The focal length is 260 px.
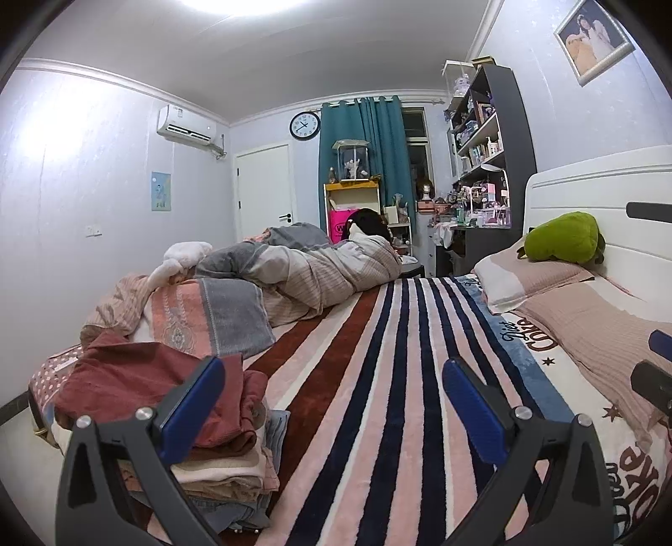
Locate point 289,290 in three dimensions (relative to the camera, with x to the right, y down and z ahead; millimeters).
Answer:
(-145, 25, 851)

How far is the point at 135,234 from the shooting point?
1825 millimetres

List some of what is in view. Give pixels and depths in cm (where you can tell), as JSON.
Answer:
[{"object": "striped blanket", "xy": [378, 378], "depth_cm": 52.1}, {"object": "grey-pink towel", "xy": [210, 315], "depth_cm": 62.2}, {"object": "green plush toy", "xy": [563, 237]}, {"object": "bunched duvet", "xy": [294, 269], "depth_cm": 84.5}, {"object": "rumpled dark red garment", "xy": [139, 391], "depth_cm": 24.0}]

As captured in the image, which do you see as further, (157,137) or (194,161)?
(194,161)

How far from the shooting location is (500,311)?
2.525ft

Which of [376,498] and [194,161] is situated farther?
[194,161]

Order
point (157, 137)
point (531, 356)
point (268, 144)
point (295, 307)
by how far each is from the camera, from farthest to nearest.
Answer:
point (268, 144) → point (157, 137) → point (295, 307) → point (531, 356)

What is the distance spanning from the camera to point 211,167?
2.858m

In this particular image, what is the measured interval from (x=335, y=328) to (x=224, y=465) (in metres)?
0.625

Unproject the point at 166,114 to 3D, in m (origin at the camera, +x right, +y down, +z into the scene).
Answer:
(-1.711, -1.737, 1.805)

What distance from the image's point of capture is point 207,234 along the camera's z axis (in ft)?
9.417

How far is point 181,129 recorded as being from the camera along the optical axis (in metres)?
2.082

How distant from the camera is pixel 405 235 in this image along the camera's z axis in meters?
2.860

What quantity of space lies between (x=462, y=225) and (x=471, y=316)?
1052 millimetres

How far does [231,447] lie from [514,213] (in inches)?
69.77

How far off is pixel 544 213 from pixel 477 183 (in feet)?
4.214

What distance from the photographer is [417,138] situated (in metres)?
2.757

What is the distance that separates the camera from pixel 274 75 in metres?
2.095
